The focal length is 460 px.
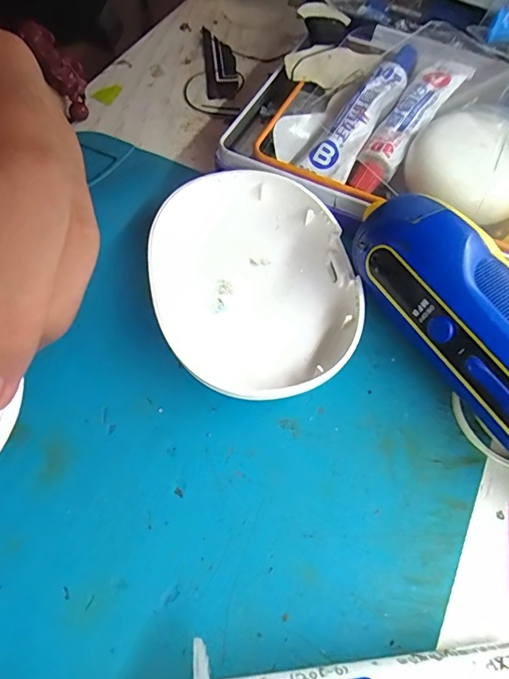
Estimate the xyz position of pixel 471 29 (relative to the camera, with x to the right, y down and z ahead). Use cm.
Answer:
(9.2, -13.1, 19.5)

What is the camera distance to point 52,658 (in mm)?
108

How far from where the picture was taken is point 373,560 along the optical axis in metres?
0.12

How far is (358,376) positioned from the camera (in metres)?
0.15

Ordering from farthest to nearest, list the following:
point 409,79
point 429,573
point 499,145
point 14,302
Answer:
point 409,79 > point 499,145 > point 429,573 > point 14,302

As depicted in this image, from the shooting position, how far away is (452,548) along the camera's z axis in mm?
124

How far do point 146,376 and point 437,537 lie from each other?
9.4 centimetres

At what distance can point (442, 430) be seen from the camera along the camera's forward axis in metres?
0.14

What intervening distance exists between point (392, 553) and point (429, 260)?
0.261 feet

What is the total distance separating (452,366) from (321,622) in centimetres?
7.4

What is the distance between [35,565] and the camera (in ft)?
0.39

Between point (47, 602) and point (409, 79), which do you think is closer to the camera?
point (47, 602)

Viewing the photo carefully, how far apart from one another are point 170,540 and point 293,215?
116 millimetres

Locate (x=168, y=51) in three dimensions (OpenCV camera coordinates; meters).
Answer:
(-0.043, -0.145, 0.231)

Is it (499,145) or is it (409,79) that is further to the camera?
(409,79)

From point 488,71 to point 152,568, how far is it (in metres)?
0.23

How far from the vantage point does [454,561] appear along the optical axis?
122 millimetres

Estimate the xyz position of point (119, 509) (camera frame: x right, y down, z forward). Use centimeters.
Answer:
(-3.7, 4.6, 12.5)

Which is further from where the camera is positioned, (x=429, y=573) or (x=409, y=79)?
(x=409, y=79)

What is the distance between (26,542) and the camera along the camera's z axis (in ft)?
0.39

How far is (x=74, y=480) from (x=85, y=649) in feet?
0.13

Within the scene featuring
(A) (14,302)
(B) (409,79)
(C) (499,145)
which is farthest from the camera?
(B) (409,79)

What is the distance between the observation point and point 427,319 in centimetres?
12.9
